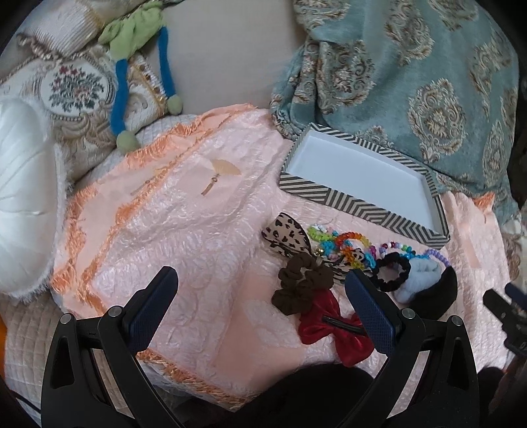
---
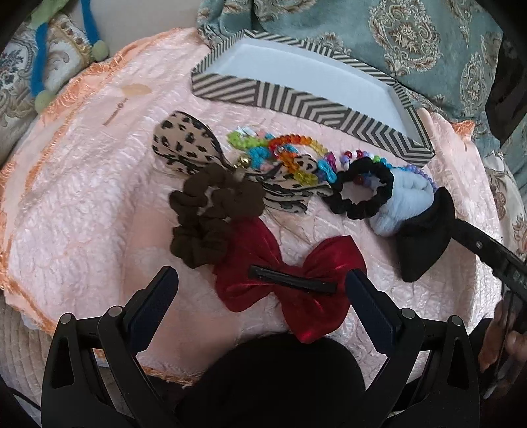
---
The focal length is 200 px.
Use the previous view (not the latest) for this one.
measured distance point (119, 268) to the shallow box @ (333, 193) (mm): 312
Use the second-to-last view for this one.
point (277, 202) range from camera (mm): 310
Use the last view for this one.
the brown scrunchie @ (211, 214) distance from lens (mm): 122
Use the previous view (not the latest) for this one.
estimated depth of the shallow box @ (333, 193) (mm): 290
